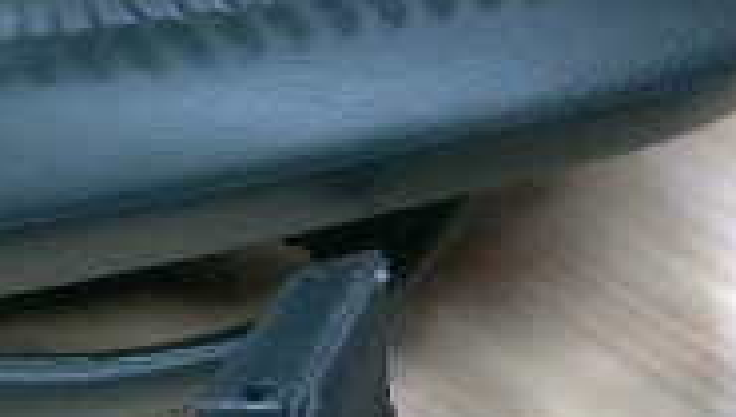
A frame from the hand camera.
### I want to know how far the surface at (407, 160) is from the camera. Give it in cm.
10.3 cm

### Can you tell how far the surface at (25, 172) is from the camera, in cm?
8.8 cm

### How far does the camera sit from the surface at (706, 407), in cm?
14.1 cm

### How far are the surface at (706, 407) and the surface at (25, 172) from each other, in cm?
11.1 cm

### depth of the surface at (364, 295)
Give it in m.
0.091 m

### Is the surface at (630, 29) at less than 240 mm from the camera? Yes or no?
yes

